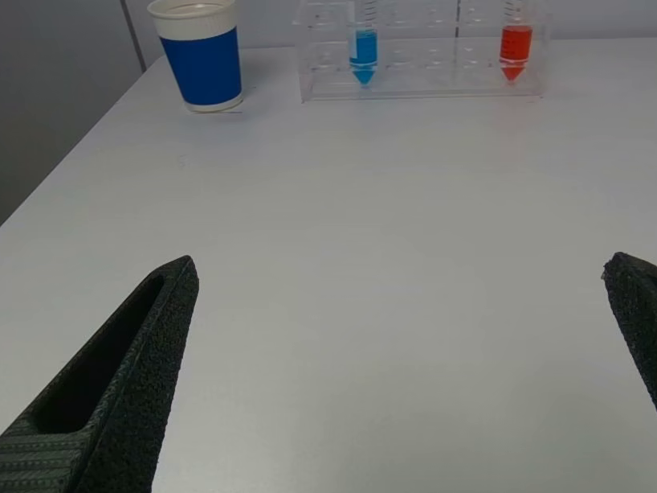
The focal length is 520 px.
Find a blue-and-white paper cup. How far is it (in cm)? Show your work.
Position in the image: (209, 75)
Opposite edges: (168, 57), (237, 51)
Span in pixels = sqrt((237 - 168)^2 + (57 - 51)^2) = 69 px
True span ≈ 6.3 cm
Depth = focal length * true span / span in pixels = 520 * 6.3 / 69 = 47.5 cm
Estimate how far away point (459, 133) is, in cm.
45.0
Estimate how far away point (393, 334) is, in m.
0.283
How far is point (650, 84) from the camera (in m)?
0.514
